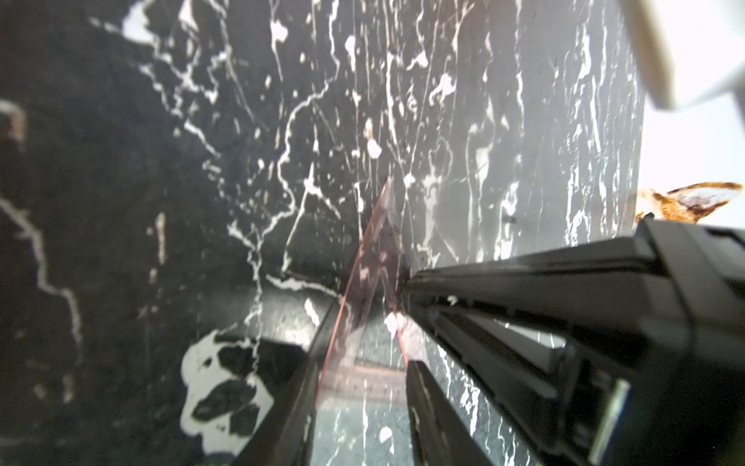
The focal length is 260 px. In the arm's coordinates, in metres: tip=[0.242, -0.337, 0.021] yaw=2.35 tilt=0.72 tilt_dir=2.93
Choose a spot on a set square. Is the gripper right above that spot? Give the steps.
Set square: at (370, 258)
Where the gripper would land: (345, 358)
Offset right in the picture ≈ 0.012 m
Offset up in the picture ≈ 0.037 m
Picture right, in the arm's axes = (cos(yaw), sin(yaw)) = (cos(2.35), sin(2.35)) = (-0.703, 0.711)
Picture up, in the arm's axes = (-sin(yaw), cos(yaw)) = (-0.711, -0.703)
Move = offset right * picture right + offset up * picture up = 0.012 * (-0.703, 0.711) + 0.037 * (-0.711, -0.703) = (-0.035, -0.017) m
New position = tip + move = (0.242, -0.337) + (-0.035, -0.017) = (0.207, -0.354) m
Distance to move = sqrt((-0.035)^2 + (-0.017)^2) = 0.039 m
Lined up (within 0.02 m)? 0.039 >= 0.02, so no
